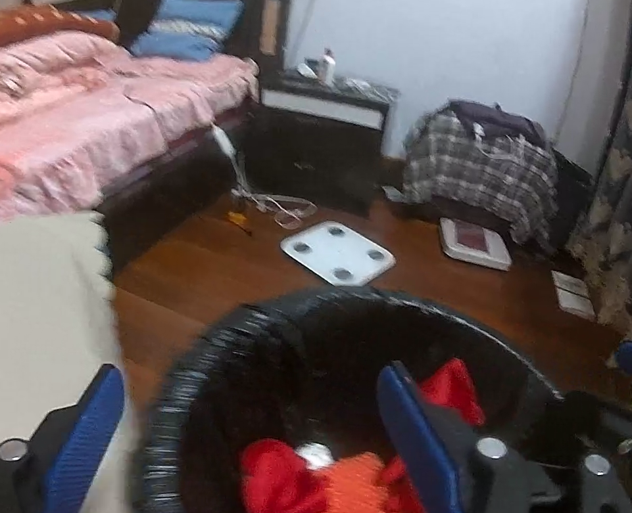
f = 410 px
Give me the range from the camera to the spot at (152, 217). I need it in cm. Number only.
117
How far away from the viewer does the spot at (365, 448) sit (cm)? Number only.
37
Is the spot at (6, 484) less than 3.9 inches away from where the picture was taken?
Yes
